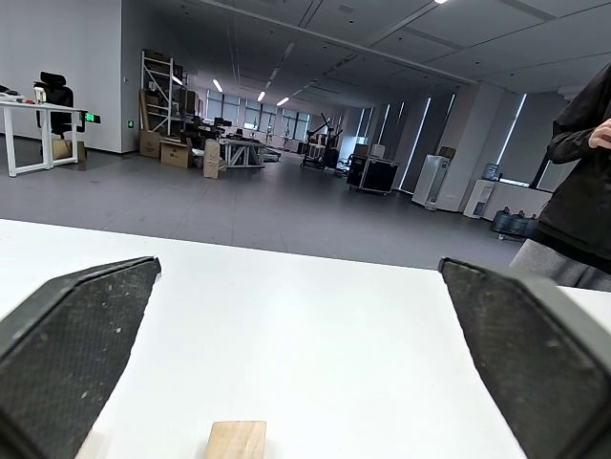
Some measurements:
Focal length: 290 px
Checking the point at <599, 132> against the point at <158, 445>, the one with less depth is the point at <158, 445>.
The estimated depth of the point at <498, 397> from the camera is 7.4 centimeters.
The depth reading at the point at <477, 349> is 7.9 centimeters.
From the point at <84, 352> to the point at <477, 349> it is 9.9 centimeters.
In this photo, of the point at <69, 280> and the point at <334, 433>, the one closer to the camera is the point at <69, 280>.
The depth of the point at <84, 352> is 6.8 centimeters.
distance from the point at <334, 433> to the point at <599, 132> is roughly 119.3 centimeters
